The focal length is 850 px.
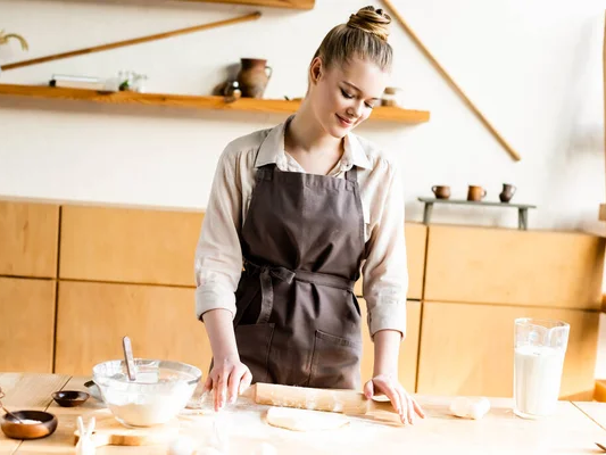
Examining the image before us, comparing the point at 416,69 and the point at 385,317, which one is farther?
the point at 416,69

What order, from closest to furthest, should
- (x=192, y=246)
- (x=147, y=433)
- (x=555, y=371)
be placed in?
(x=147, y=433) → (x=555, y=371) → (x=192, y=246)

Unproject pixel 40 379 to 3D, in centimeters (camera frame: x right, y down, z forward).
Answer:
(-57, 33, 182)

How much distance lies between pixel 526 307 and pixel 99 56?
85.6 inches

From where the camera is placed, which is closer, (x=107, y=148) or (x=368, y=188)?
(x=368, y=188)

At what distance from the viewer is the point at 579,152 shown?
156 inches

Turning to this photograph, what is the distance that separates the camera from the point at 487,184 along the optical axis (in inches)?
156

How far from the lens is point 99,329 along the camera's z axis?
3521 millimetres

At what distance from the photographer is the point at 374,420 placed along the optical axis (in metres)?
1.68

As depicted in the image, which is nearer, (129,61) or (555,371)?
(555,371)

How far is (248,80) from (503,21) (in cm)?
122

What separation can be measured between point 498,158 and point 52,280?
2063 millimetres

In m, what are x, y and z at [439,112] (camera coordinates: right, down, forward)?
(0.63, -0.53, 3.93)

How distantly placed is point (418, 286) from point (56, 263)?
1.51 meters

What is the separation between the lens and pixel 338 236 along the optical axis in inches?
79.1

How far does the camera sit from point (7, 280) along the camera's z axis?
11.5 feet

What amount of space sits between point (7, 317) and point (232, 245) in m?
1.93

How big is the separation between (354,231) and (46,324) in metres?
1.96

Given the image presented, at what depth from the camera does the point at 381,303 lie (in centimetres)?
194

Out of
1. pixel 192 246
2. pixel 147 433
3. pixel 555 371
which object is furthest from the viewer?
pixel 192 246

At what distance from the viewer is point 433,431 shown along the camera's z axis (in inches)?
64.7

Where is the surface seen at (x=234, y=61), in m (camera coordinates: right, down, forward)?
(-0.31, -0.75, 3.85)

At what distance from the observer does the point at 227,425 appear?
5.17ft
